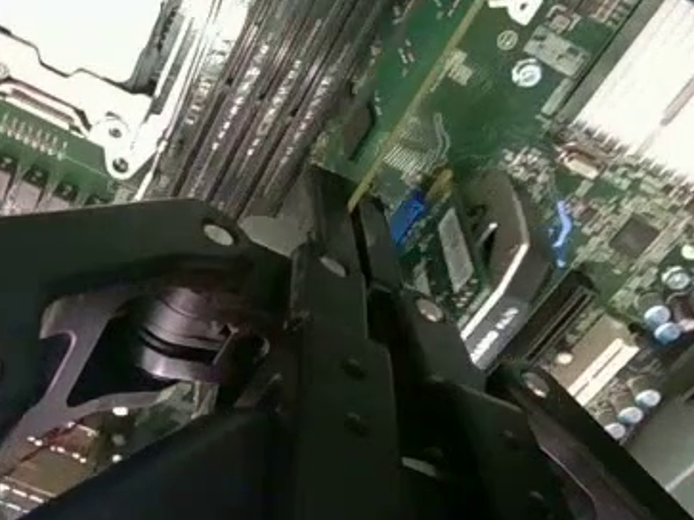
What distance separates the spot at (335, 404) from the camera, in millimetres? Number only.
88
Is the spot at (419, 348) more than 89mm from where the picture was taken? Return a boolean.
true
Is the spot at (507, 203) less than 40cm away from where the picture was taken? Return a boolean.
true
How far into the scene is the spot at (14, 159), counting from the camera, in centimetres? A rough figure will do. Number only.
23
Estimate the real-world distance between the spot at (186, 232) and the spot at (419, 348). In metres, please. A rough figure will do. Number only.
0.04
